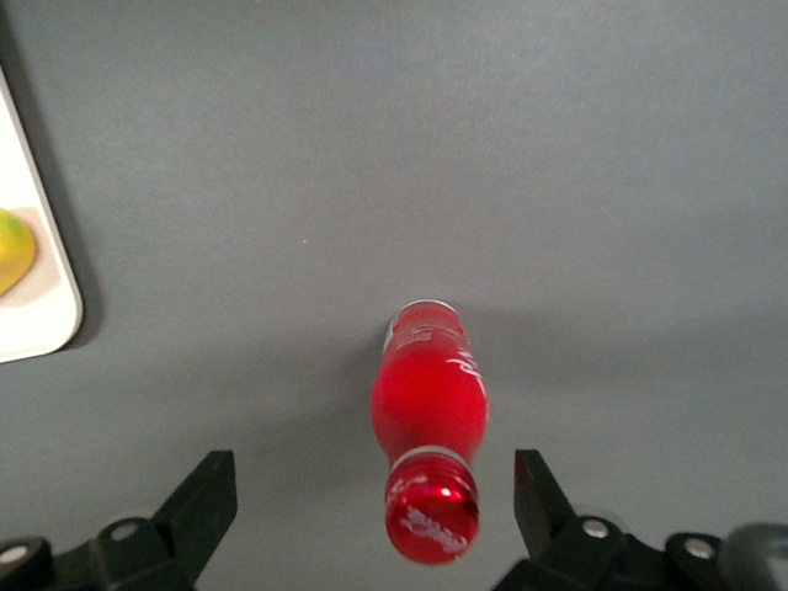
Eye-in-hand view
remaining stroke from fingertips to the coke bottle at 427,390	0.020 m
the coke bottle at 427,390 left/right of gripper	Right
